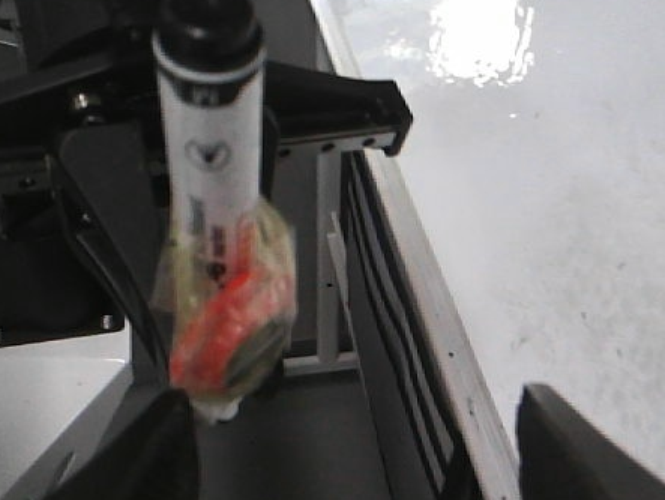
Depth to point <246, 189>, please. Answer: about 0.131 m
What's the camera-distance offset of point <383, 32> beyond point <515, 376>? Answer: about 0.243 m
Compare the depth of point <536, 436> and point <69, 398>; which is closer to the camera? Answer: point <536, 436>
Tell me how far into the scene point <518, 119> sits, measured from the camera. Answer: about 0.409 m
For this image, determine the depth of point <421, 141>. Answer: about 0.474 m
